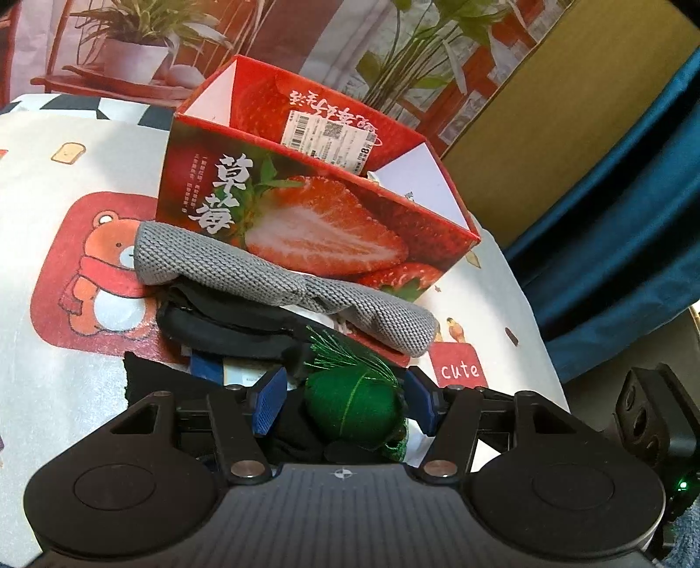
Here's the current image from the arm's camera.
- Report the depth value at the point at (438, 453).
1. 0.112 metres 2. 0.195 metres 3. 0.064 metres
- 3.
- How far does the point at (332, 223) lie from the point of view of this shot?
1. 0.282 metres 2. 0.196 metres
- 1.
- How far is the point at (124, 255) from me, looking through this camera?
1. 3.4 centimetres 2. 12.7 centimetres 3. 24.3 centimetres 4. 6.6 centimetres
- 3.
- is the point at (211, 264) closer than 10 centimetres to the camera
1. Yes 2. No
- 2.
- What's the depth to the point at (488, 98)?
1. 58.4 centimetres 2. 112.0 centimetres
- 1.
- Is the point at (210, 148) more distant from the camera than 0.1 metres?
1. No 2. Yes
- 2.
